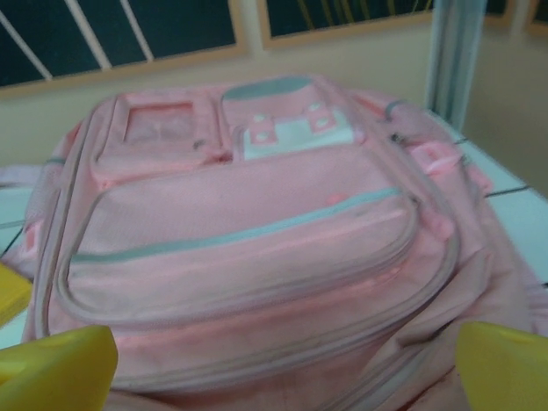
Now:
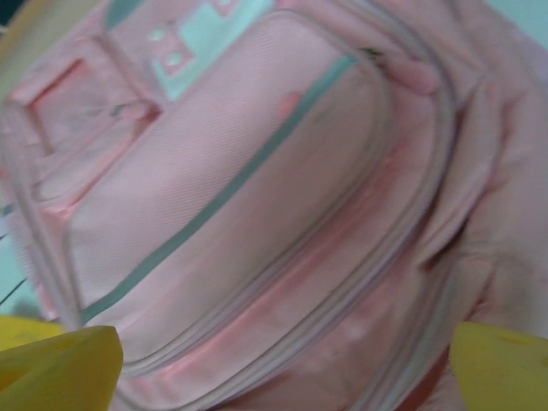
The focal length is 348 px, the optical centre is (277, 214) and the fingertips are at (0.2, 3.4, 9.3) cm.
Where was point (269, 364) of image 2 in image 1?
[223, 375]
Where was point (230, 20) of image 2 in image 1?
[317, 136]
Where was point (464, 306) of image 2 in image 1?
[426, 376]
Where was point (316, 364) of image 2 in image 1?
[264, 399]
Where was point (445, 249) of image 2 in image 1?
[421, 341]
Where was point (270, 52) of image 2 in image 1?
[338, 164]
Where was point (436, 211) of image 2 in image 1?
[421, 315]
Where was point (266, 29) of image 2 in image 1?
[342, 151]
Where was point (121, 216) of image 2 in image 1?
[156, 207]
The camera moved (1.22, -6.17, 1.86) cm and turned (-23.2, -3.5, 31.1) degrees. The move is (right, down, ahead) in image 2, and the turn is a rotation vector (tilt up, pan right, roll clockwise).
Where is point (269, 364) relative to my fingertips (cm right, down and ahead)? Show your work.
Match in image 1: (223, 375)
Lens distortion: small
Corrected for the turn = (223, 375) rotated by (23.2, 3.5, -31.1) degrees = (294, 228)
Parallax in y = 228 - 364 = -136 px
Pixels from centre = 228 - 214 = 14 px
Depth = (focal length * move down - pixels from centre * move ahead) / parallax = (348 * (-6.17) - 14 * 1.86) / (-136) = (-2147.16 - 26.04) / (-136) = -2173.2 / (-136) = 16.0 cm
Right of the camera = (x - centre x) * depth / focal length = (269 - 277) * 16.0 / 348 = -0.4 cm
Down from the camera = (y - centre y) * depth / focal length = (364 - 214) * 16.0 / 348 = 6.9 cm
From the fingertips = (right, down, depth) - fingertips = (-0.4, 6.9, 16.0) - (0.2, 3.4, 9.3) = (-0.6, 3.5, 6.7) cm
Between the fingers? no
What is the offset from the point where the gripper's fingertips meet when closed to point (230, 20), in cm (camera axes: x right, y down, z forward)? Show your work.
Match in image 1: (317, 136)
Lens distortion: small
Corrected for the turn = (317, 136) rotated by (23.2, 3.5, -31.1) degrees = (249, -50)
Parallax in y = -50 - 20 = -70 px
Pixels from centre = -50 - 214 = -264 px
Depth = (focal length * move down - pixels from centre * move ahead) / parallax = (348 * (-6.17) - (-264) * 1.86) / (-70) = (-2147.16 - (-491.04)) / (-70) = -1656.12 / (-70) = 23.7 cm
Right of the camera = (x - centre x) * depth / focal length = (230 - 277) * 23.7 / 348 = -3.2 cm
Down from the camera = (y - centre y) * depth / focal length = (20 - 214) * 23.7 / 348 = -13.2 cm
From the fingertips = (right, down, depth) - fingertips = (-3.2, -13.2, 23.7) - (0.2, 3.4, 9.3) = (-3.4, -16.6, 14.4) cm
Between the fingers? no
